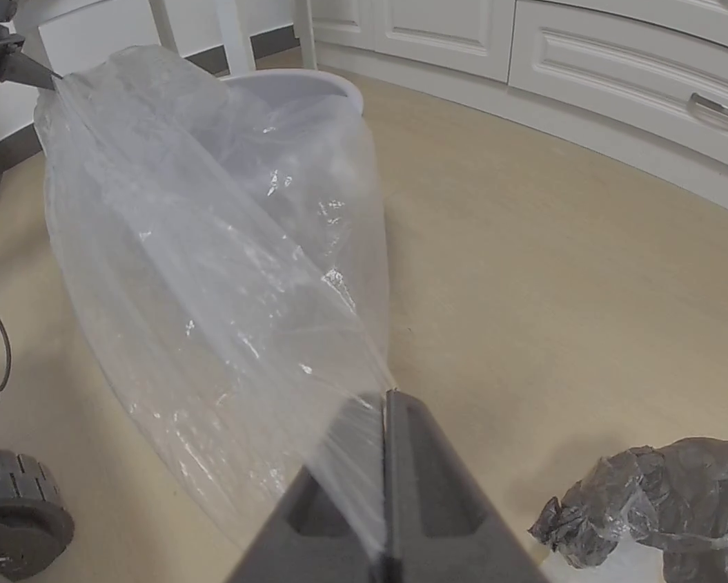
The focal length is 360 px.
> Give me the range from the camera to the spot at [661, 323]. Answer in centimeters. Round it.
35 centimeters
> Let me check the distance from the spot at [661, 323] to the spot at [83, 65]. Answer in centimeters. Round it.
148 centimeters
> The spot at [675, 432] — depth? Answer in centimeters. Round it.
27 centimeters
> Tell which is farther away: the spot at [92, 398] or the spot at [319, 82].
The spot at [92, 398]
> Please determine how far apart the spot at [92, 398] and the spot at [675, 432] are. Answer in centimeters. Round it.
61 centimeters
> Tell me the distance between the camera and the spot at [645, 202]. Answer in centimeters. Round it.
48 centimeters
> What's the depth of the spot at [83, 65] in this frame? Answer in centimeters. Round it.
78 centimeters
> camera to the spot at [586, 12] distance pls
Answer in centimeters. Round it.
41 centimeters
